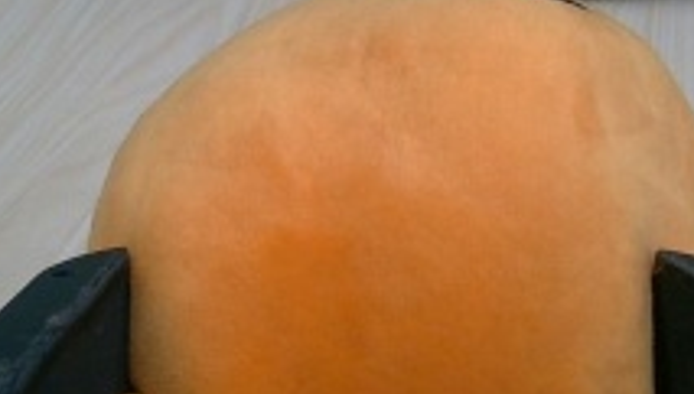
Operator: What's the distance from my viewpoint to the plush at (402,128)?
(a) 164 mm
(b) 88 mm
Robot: b
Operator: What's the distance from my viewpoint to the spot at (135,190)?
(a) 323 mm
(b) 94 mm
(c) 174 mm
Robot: b
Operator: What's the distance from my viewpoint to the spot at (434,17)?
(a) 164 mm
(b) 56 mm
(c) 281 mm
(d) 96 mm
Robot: d
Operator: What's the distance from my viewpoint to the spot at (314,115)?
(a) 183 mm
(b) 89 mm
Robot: b
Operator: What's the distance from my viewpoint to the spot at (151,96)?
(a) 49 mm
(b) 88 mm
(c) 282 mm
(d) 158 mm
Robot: c
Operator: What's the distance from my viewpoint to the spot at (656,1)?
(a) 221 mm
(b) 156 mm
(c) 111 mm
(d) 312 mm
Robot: d
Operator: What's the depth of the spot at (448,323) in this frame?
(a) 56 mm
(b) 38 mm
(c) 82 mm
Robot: c
